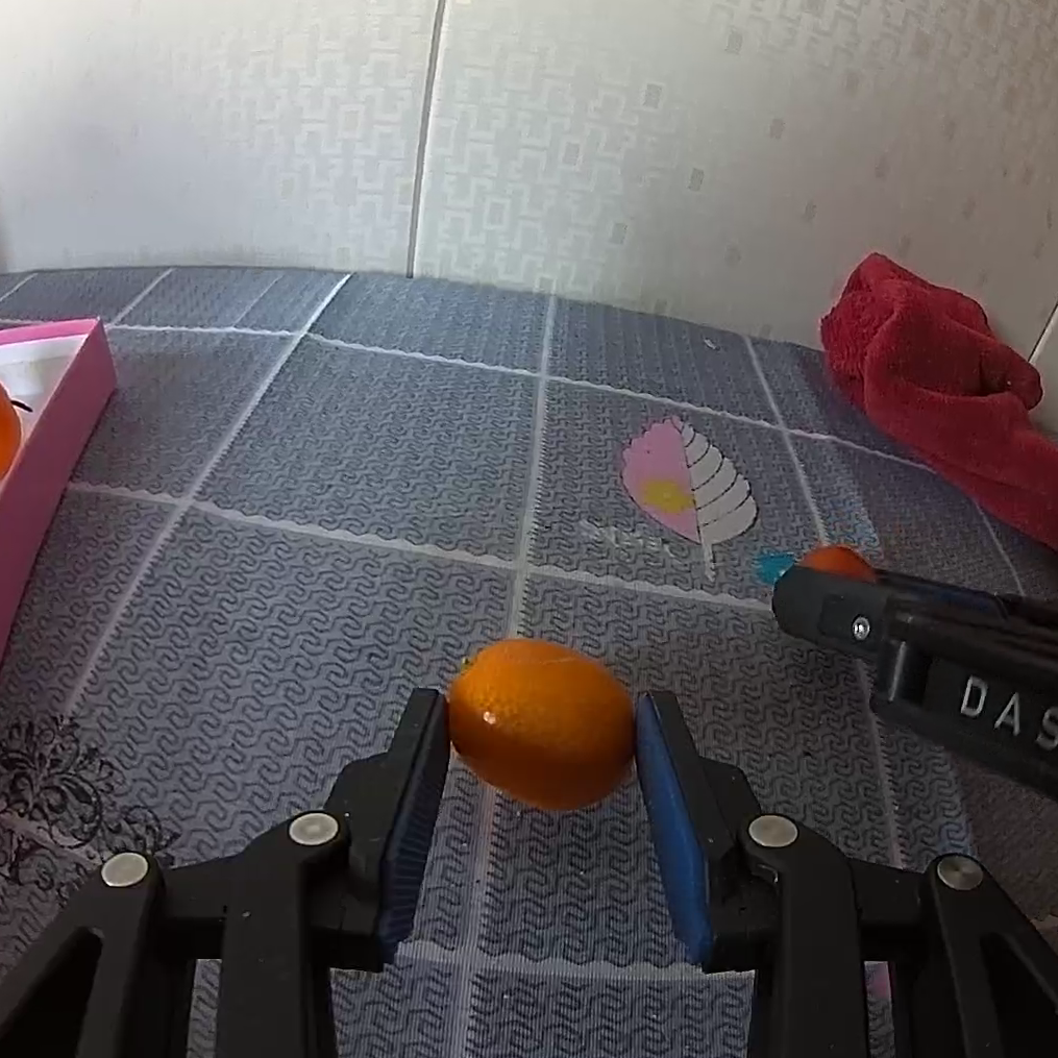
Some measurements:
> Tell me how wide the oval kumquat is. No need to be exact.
Around 4 cm
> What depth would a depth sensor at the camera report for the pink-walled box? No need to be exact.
Around 13 cm
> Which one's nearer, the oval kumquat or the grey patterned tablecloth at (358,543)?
The oval kumquat
